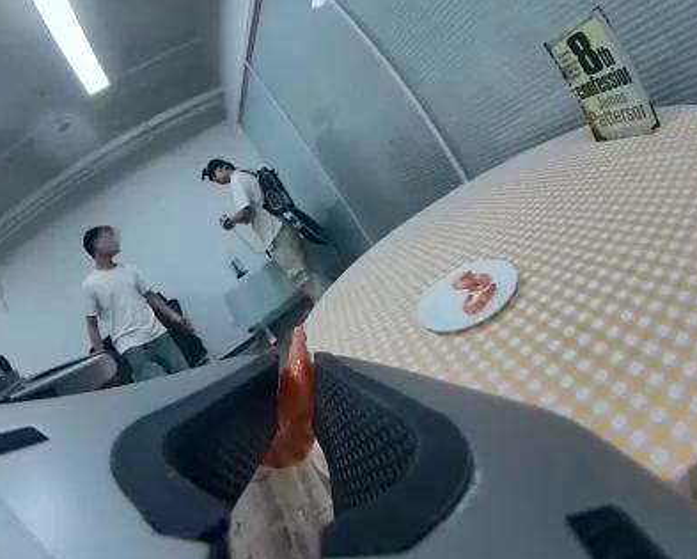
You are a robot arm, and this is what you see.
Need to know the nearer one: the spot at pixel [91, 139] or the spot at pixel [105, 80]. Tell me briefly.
The spot at pixel [105, 80] is the nearer one.
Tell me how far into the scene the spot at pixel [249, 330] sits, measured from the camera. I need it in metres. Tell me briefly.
Approximately 2.66 meters.
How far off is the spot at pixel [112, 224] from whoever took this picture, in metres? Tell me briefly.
Roughly 2.32 meters from the viewpoint.
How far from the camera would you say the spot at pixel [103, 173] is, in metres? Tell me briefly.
About 2.21 meters.
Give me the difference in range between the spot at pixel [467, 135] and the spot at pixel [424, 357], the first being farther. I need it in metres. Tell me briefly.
Roughly 0.67 meters.
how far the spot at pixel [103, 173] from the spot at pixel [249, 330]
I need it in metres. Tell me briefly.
About 2.63 meters apart.
